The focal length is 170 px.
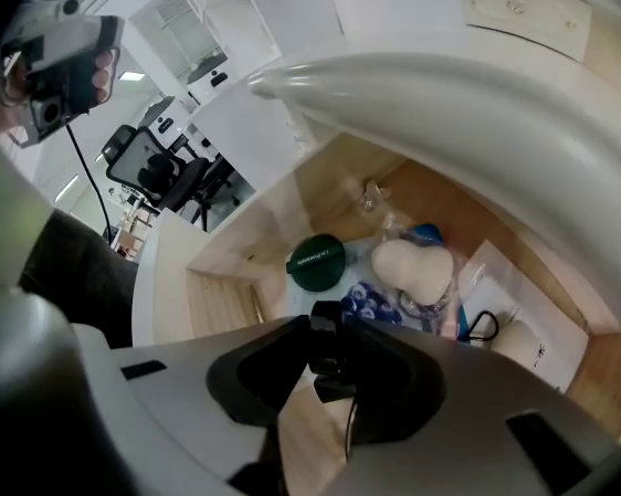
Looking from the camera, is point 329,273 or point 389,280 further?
point 329,273

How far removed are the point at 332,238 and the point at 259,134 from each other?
574mm

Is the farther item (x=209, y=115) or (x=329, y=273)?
(x=209, y=115)

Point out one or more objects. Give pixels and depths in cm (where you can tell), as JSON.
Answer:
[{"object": "clear bag", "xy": [414, 271]}, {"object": "green round compact", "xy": [318, 262], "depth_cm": 14.1}, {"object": "white flat packet", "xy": [533, 329]}, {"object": "wooden drawer", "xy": [232, 250], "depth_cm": 14.4}]

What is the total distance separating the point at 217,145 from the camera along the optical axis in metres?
0.480

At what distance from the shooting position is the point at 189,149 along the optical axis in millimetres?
1142

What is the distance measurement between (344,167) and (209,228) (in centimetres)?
164.0

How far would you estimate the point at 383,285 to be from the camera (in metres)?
0.121

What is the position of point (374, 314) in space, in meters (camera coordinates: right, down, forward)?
(0.047, 0.051, 0.118)

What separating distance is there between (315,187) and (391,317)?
0.119 meters

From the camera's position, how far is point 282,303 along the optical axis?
164mm

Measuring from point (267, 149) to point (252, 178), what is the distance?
13.1cm

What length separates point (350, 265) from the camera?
13.8 centimetres

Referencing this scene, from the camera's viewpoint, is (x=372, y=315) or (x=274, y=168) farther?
(x=274, y=168)

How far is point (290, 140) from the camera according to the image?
58.2 centimetres

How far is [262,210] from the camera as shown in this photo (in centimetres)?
12.7

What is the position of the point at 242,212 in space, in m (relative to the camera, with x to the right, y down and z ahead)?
(-0.051, -0.026, 0.121)

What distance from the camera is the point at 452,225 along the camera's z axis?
118mm
